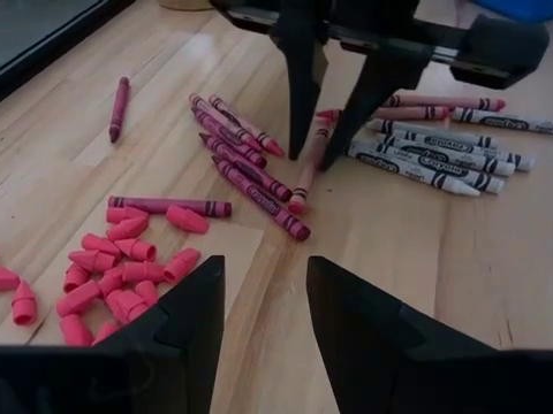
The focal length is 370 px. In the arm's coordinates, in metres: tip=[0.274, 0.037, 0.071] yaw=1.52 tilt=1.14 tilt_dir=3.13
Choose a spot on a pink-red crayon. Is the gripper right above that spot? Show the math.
Pink-red crayon: pixel (262, 199)
Spot straight below the gripper: (272, 375)
Offset right in the picture ~ 0.001 m
Offset up in the picture ~ 0.101 m
Picture right, in the arm's axes = (cos(yaw), sin(yaw)) = (cos(1.52), sin(1.52)) = (0.051, 0.999)
Picture up, in the arm's axes = (-sin(yaw), cos(yaw)) = (-0.999, 0.051)
Move = offset right * picture right + offset up * picture up = 0.001 * (0.051, 0.999) + 0.101 * (-0.999, 0.051) = (-0.101, 0.006) m
Goal = tip + move = (0.274, 0.037) + (-0.101, 0.006) = (0.173, 0.043) m
Length of the move = sqrt((-0.101)**2 + 0.006**2) = 0.101 m
Lined up (within 0.02 m)? 0.101 >= 0.02, so no
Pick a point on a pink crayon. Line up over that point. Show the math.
Pink crayon: pixel (226, 109)
Spot straight below the gripper: (272, 375)
Offset right in the picture ~ -0.022 m
Offset up in the picture ~ 0.200 m
Picture right, in the arm's axes = (cos(yaw), sin(yaw)) = (cos(1.52), sin(1.52)) = (0.051, 0.999)
Picture up, in the arm's axes = (-sin(yaw), cos(yaw)) = (-0.999, 0.051)
Move = offset right * picture right + offset up * picture up = -0.022 * (0.051, 0.999) + 0.200 * (-0.999, 0.051) = (-0.201, -0.012) m
Goal = tip + move = (0.274, 0.037) + (-0.201, -0.012) = (0.073, 0.025) m
Length of the move = sqrt((-0.201)**2 + (-0.012)**2) = 0.201 m
Already lined up (within 0.02 m)? 0.201 >= 0.02, so no
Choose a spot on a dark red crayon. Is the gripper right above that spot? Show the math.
Dark red crayon: pixel (205, 120)
Spot straight below the gripper: (272, 375)
Offset right in the picture ~ -0.039 m
Offset up in the picture ~ 0.190 m
Picture right, in the arm's axes = (cos(yaw), sin(yaw)) = (cos(1.52), sin(1.52)) = (0.051, 0.999)
Picture up, in the arm's axes = (-sin(yaw), cos(yaw)) = (-0.999, 0.051)
Move = offset right * picture right + offset up * picture up = -0.039 * (0.051, 0.999) + 0.190 * (-0.999, 0.051) = (-0.192, -0.029) m
Goal = tip + move = (0.274, 0.037) + (-0.192, -0.029) = (0.082, 0.008) m
Length of the move = sqrt((-0.192)**2 + (-0.029)**2) = 0.194 m
Lined up (within 0.02 m)? 0.194 >= 0.02, so no
